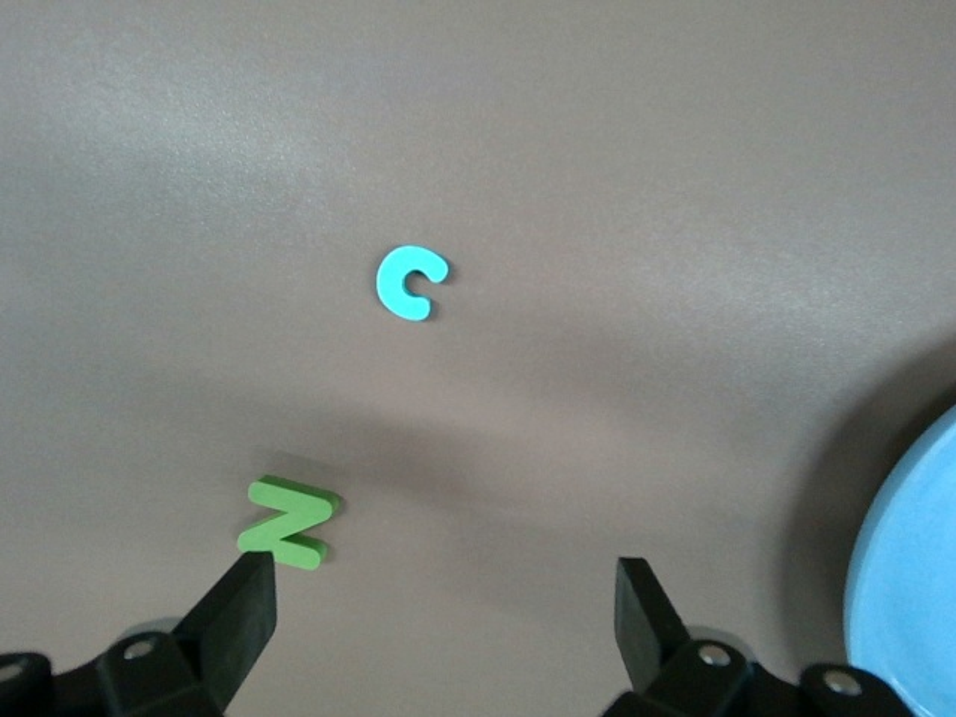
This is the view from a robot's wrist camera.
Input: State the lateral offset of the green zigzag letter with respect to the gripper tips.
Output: Left by 2.1 inches
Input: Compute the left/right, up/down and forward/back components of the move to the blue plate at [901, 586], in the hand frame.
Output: Right by 6.7 inches, down by 1.1 inches, forward by 2.1 inches
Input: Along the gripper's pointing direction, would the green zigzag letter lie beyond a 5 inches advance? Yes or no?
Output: No
